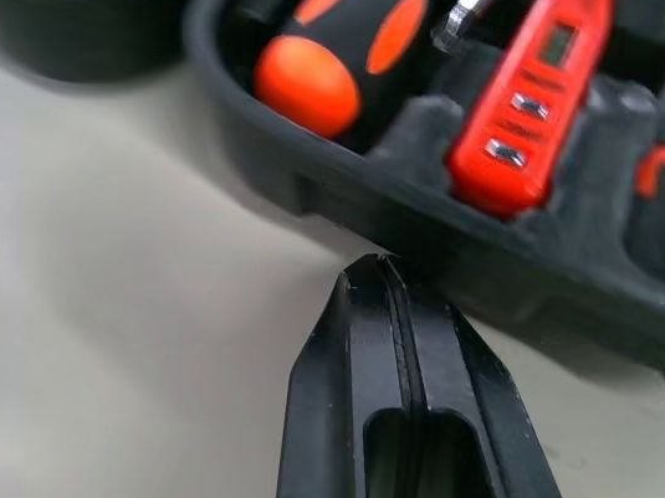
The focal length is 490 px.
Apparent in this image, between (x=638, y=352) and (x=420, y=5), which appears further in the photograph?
(x=420, y=5)

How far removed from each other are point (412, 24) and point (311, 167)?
4.5 cm

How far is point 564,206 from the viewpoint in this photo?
0.076 meters

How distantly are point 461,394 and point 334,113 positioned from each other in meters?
0.055

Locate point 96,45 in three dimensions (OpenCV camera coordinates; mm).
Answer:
(-50, -43, 103)

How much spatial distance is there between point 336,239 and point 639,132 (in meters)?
0.060

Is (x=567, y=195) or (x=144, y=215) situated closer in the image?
(x=567, y=195)

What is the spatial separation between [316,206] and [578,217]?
0.138 feet

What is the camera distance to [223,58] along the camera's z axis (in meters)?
0.088

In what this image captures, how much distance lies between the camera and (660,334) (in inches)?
2.76

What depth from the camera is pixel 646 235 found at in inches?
3.14

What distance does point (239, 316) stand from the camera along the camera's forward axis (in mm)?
94

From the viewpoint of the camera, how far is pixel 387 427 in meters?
0.058

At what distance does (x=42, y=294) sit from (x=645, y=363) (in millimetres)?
107

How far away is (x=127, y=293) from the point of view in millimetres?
94

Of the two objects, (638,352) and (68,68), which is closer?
(638,352)

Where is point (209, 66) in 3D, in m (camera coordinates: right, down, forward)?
(-0.020, -0.030, 0.081)

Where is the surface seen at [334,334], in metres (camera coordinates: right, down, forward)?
(0.000, 0.013, 0.072)

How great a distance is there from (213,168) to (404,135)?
46 millimetres

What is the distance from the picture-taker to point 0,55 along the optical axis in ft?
0.373

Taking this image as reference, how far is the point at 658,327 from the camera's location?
68mm
